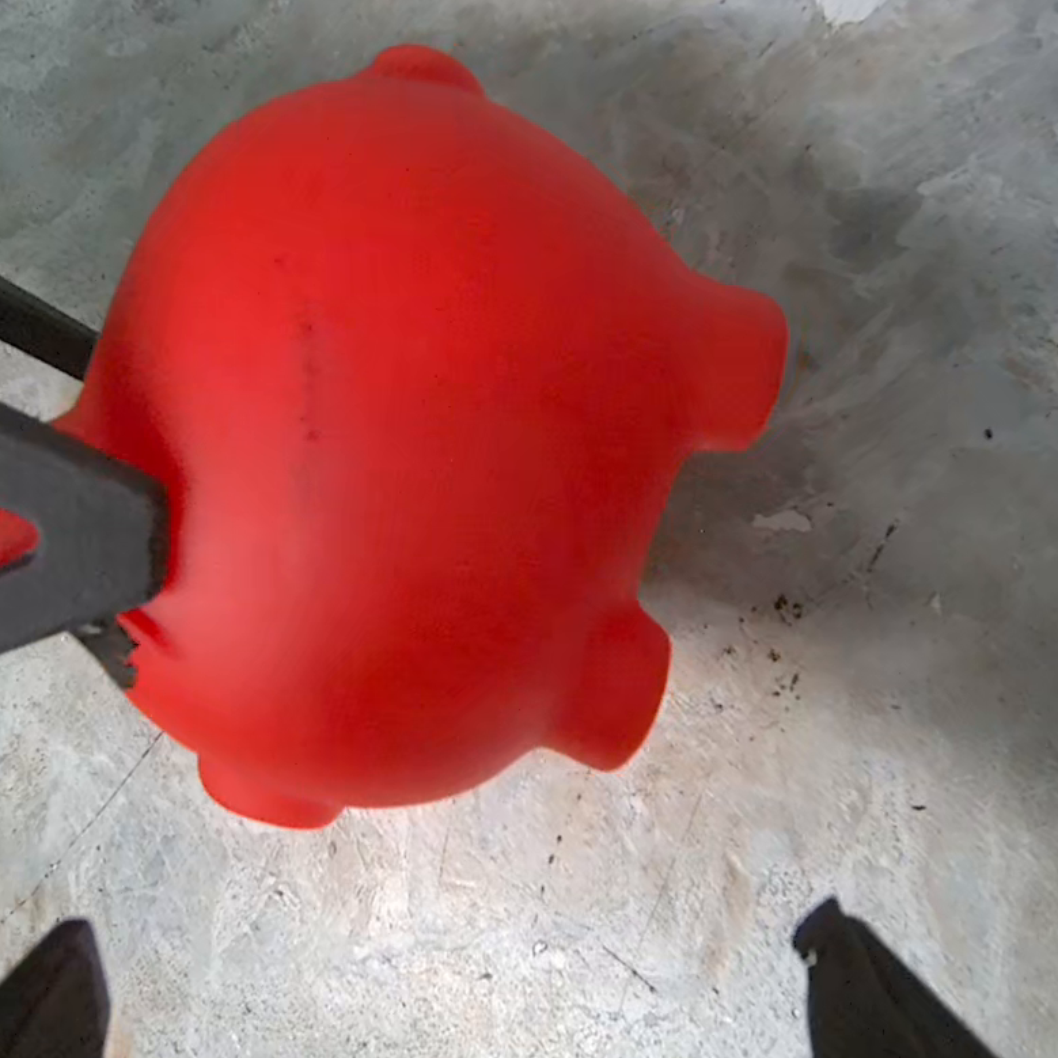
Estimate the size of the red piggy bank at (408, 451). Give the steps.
Physical size ≈ 11.1 cm
Edge pixels: (244, 816), (551, 136)
Size in the image = √((551 − 244)² + (816 − 136)²) = 746 px
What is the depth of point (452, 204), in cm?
12.5
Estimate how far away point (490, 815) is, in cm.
20.9
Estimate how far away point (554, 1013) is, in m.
0.197
